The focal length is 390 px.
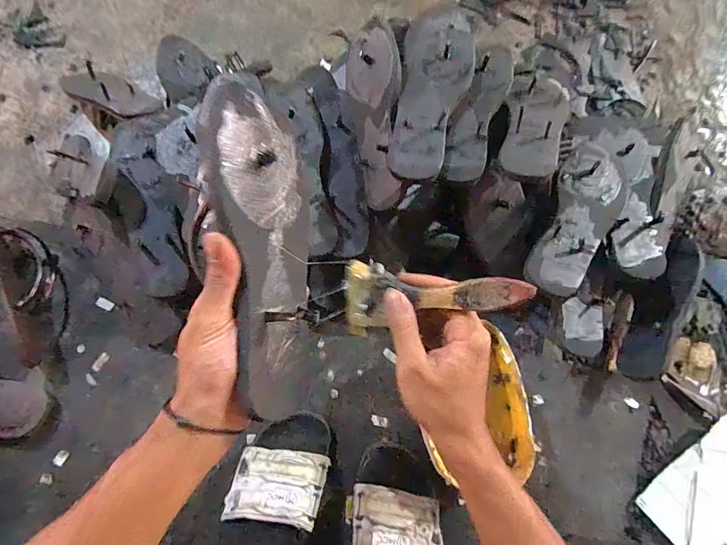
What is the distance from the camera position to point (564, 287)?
465mm

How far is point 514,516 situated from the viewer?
271 millimetres

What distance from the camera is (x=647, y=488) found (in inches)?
21.23

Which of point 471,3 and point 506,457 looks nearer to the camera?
point 506,457

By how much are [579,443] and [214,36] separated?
91.2 centimetres

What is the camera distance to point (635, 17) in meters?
0.78

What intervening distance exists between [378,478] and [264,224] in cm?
39.2

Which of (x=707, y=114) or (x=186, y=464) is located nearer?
(x=186, y=464)

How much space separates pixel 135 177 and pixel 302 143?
0.23 metres

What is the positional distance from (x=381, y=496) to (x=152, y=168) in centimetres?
51.8

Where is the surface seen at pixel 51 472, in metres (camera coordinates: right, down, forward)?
(-0.393, 0.251, 0.487)

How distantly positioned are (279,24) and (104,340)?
639 millimetres

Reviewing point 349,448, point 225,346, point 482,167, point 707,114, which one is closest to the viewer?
point 225,346

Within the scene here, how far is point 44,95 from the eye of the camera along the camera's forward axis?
2.171 feet

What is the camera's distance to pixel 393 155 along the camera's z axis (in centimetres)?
45.5

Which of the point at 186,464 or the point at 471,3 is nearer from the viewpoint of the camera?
the point at 186,464

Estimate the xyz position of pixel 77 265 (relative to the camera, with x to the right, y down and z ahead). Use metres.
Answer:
(-0.413, -0.010, 0.557)

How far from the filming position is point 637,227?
1.655 feet

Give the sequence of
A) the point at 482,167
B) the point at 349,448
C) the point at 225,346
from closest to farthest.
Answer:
1. the point at 225,346
2. the point at 482,167
3. the point at 349,448

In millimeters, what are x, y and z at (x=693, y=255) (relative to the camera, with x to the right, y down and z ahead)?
(465, -23, 544)

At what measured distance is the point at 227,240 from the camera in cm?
25.7

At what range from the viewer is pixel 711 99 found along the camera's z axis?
72.6 cm

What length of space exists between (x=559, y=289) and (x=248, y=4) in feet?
2.51
